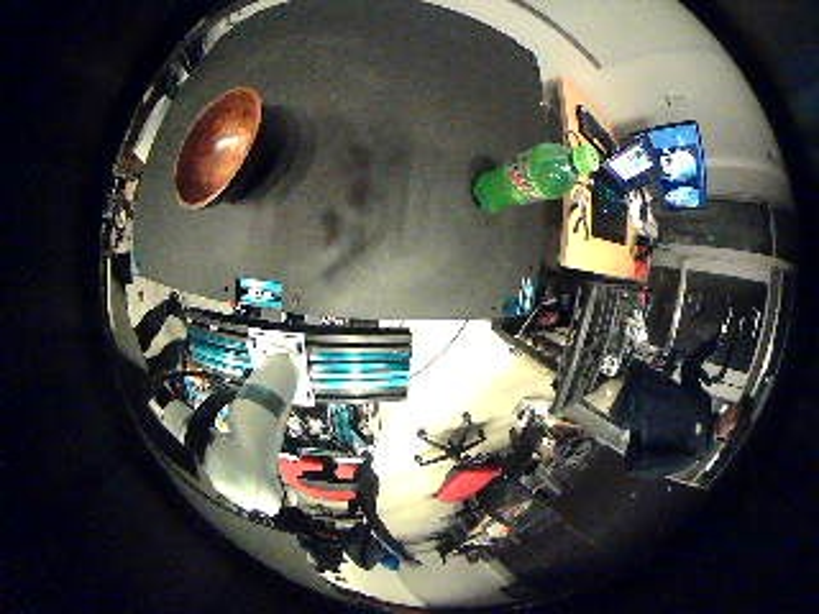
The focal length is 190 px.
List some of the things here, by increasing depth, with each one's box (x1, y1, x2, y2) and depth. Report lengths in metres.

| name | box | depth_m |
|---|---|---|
| green soda bottle | [473, 143, 599, 212] | 0.191 |
| wooden desk | [558, 79, 645, 281] | 0.562 |

